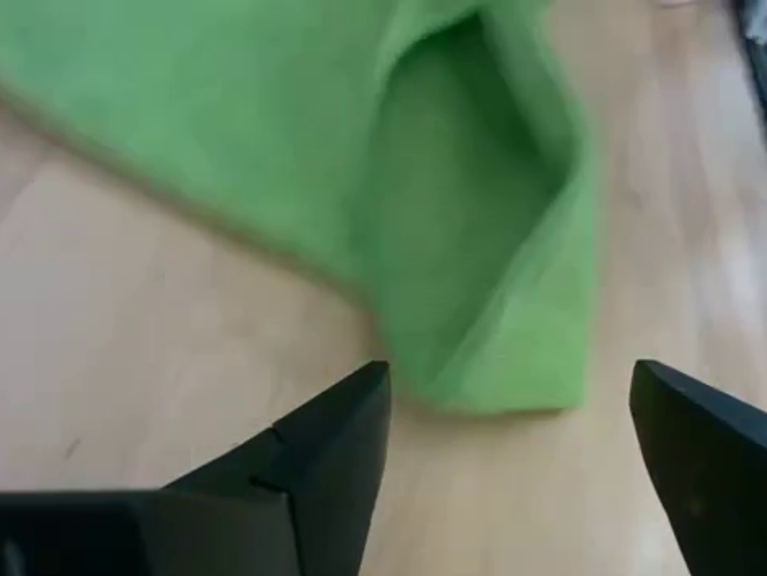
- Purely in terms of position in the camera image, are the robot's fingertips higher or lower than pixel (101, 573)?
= higher
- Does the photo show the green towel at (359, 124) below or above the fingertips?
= above
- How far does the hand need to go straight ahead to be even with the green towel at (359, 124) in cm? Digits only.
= 10.4
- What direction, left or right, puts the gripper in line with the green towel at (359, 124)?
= left
